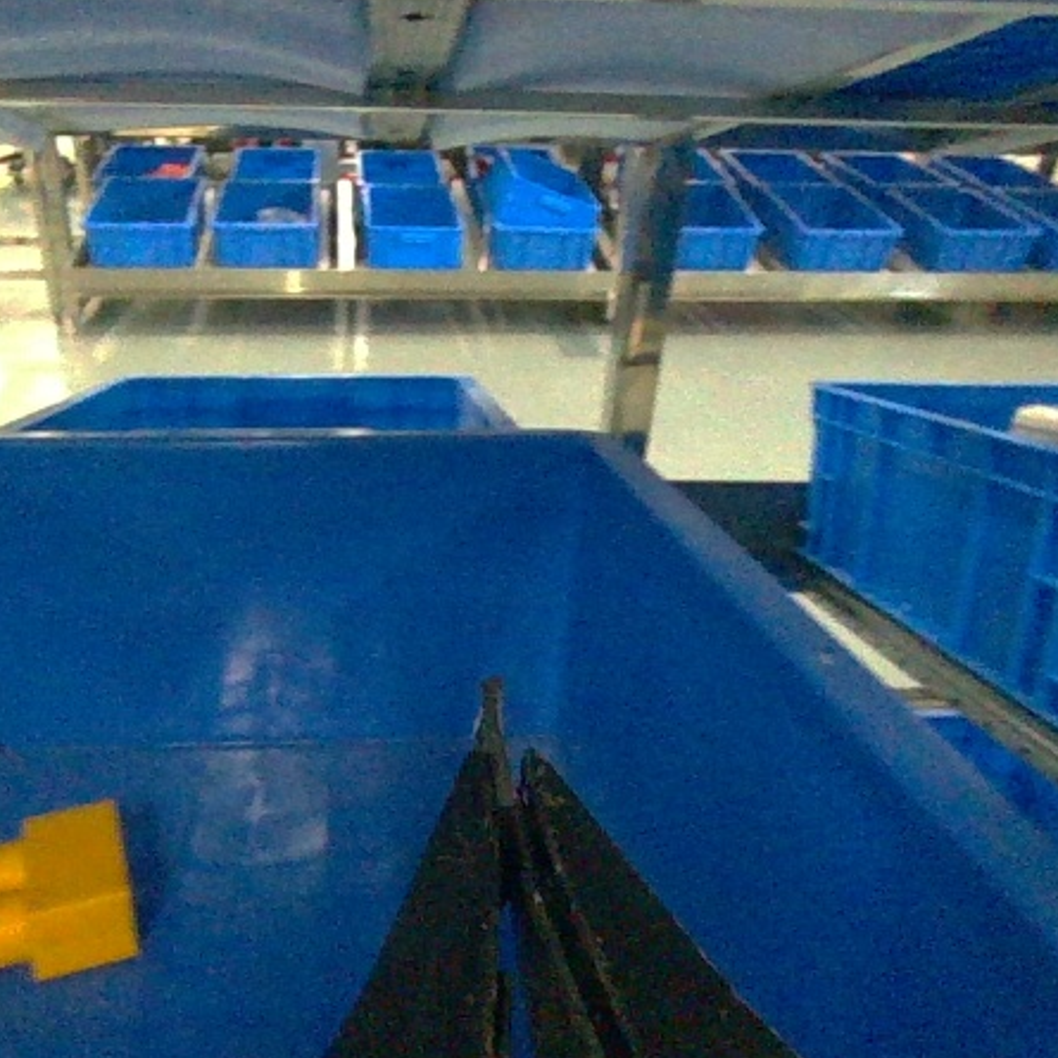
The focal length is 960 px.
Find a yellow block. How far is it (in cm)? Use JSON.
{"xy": [60, 888], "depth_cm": 35.2}
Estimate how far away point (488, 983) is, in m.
0.07
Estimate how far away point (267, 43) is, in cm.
40.6
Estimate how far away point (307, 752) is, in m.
0.50
